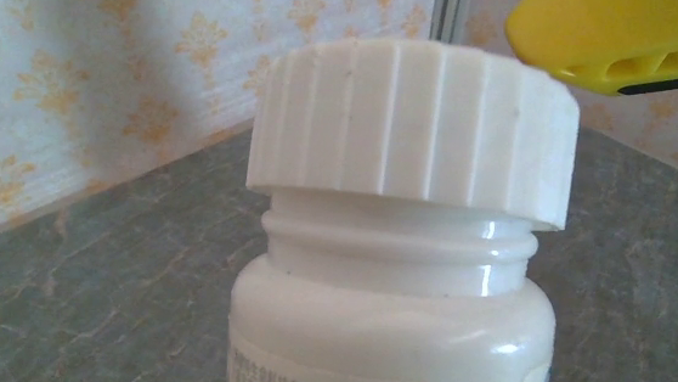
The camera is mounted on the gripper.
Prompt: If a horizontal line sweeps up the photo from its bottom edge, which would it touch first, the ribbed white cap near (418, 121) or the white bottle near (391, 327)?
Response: the white bottle

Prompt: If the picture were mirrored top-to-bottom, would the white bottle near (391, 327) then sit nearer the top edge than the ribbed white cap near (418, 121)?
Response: yes

